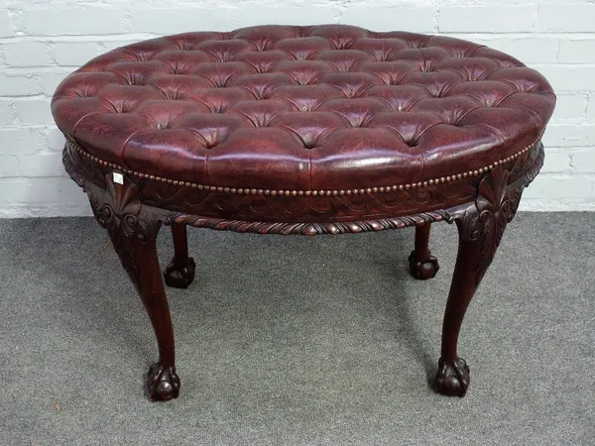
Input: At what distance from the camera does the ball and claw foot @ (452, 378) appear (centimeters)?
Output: around 230 cm
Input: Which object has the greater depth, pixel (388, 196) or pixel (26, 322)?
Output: pixel (26, 322)
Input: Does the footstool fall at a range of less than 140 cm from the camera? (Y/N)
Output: N
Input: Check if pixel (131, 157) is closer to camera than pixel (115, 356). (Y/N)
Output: Y
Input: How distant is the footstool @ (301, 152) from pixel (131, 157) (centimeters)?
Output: around 31 cm
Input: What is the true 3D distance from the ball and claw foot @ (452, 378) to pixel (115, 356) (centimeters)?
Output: around 76 cm
